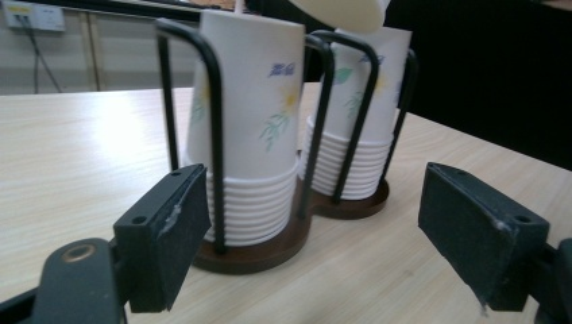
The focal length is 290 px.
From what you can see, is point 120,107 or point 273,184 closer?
point 273,184

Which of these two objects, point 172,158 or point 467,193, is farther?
point 172,158

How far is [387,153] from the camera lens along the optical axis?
25.8cm

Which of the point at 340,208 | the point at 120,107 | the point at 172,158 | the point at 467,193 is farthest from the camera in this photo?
the point at 120,107

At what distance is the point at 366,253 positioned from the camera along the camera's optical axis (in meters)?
0.206

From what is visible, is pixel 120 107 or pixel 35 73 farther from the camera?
pixel 35 73

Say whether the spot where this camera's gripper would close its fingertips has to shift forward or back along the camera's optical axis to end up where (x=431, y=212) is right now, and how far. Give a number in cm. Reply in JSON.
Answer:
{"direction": "back", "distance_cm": 2.9}

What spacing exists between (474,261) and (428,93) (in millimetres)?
805

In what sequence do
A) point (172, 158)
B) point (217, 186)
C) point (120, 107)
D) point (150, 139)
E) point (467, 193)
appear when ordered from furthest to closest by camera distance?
1. point (120, 107)
2. point (150, 139)
3. point (172, 158)
4. point (217, 186)
5. point (467, 193)

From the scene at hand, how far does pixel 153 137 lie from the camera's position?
316 mm

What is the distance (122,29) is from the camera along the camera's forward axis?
1.331 meters

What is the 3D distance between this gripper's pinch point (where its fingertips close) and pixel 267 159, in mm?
49

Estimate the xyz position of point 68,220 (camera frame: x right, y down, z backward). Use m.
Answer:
(-0.143, 0.038, -0.190)

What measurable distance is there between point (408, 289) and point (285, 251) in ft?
0.264

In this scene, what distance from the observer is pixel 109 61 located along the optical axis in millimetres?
1354

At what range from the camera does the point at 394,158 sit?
362 millimetres

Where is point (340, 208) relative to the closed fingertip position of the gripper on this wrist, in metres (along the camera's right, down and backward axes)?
(0.033, 0.029, -0.117)

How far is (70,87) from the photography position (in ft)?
4.250

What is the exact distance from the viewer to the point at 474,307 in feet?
0.579

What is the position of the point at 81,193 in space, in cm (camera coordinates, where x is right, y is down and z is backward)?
(-15.2, 2.3, -21.6)

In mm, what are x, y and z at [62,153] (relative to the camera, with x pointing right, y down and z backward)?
(-200, -8, -260)

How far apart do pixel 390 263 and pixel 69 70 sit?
5.072 feet

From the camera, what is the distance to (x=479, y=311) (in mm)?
174

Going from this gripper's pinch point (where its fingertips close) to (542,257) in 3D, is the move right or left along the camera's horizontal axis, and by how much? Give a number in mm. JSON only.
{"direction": "right", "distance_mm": 39}

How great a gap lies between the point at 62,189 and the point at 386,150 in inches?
9.83

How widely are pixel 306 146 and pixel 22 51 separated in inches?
56.96

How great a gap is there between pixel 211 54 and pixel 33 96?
0.380 metres
